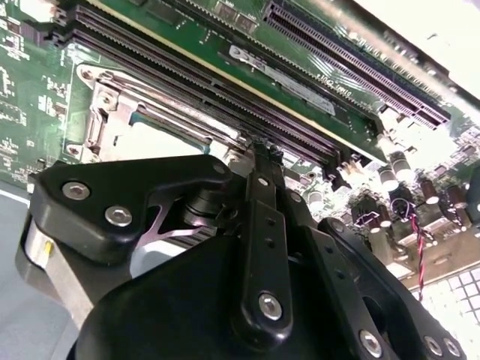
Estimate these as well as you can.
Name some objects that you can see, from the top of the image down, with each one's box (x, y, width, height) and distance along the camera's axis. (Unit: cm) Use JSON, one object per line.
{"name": "black memory slot", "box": [264, 0, 186, 128], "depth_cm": 10.6}
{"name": "black memory slot", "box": [76, 4, 264, 151], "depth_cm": 12.4}
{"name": "black memory slot", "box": [54, 23, 282, 141], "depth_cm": 13.8}
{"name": "cylindrical capacitor", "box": [392, 154, 24, 29], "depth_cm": 14.8}
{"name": "cylindrical capacitor", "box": [379, 166, 20, 26], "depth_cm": 15.4}
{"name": "cylindrical capacitor", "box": [420, 179, 20, 26], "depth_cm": 15.7}
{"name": "cylindrical capacitor", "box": [446, 185, 21, 24], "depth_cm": 15.9}
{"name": "cylindrical capacitor", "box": [308, 191, 15, 22], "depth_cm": 17.3}
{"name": "cylindrical capacitor", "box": [378, 205, 14, 23], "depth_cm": 17.2}
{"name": "cylindrical capacitor", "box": [368, 218, 13, 16], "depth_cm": 17.8}

